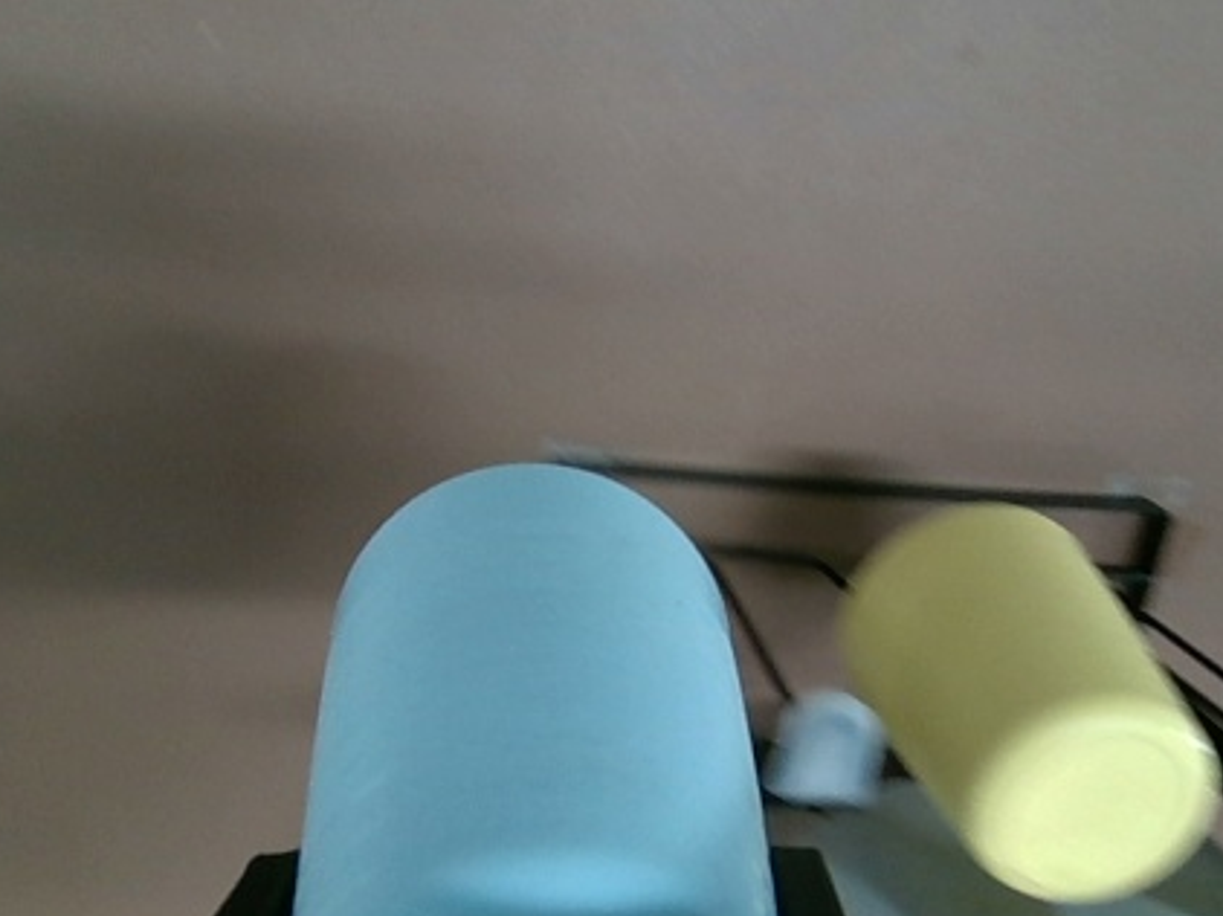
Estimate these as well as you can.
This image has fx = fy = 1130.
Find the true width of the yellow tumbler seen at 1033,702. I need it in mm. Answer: 64 mm
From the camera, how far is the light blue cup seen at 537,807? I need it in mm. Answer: 124 mm
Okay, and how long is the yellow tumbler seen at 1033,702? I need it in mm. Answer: 105 mm
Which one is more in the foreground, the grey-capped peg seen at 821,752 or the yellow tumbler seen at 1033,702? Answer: the yellow tumbler
